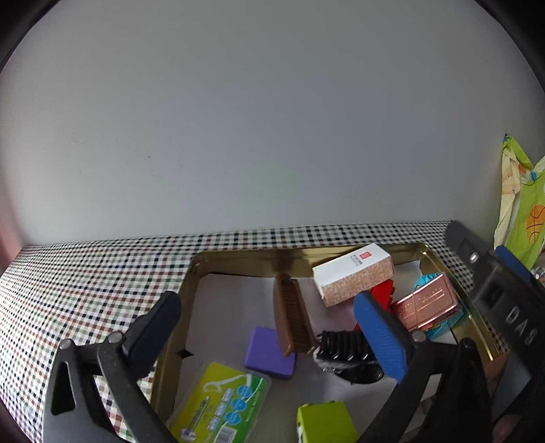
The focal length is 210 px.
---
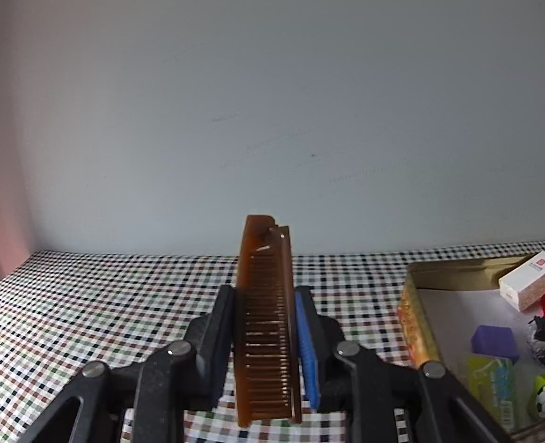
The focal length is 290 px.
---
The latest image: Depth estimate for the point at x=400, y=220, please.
0.36 m or so.

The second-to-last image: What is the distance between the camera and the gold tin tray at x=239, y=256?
Roughly 0.23 m from the viewpoint.

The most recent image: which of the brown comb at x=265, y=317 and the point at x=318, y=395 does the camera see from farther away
The brown comb at x=265, y=317 is the more distant one.

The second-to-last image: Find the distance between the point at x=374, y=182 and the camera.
I'd say 0.31 m.

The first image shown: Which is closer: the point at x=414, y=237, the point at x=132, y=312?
The point at x=132, y=312 is closer to the camera.

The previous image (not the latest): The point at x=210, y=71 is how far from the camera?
Depth: 0.21 m.

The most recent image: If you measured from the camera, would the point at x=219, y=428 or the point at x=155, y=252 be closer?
The nearer one is the point at x=219, y=428.

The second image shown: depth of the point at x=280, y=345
Close to 0.10 m.

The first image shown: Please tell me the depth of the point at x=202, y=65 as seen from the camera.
About 0.21 m.

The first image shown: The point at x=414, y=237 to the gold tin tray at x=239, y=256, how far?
The distance is about 0.31 m.

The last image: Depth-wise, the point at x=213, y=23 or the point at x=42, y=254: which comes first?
Looks like the point at x=213, y=23.

